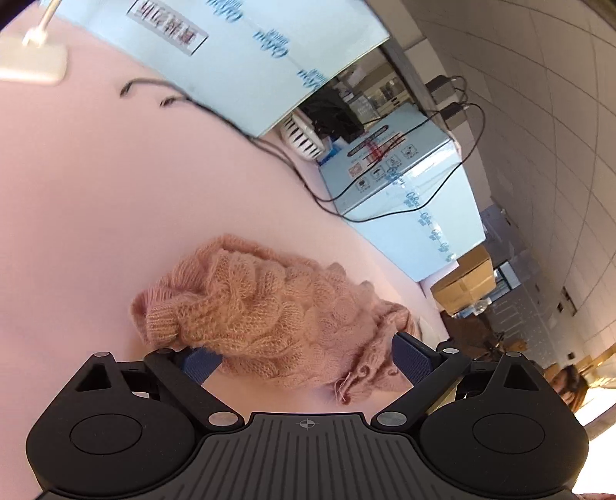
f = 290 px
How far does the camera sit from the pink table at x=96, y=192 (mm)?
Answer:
150 millimetres or so.
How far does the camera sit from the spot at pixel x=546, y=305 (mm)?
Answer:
4194 millimetres or so.
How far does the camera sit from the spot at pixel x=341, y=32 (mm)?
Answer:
296 millimetres or so.
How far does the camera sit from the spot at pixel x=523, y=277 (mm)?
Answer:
4604 millimetres or so.
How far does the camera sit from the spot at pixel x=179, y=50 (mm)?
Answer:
275 millimetres or so.
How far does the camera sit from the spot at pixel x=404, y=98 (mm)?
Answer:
3237 millimetres or so.
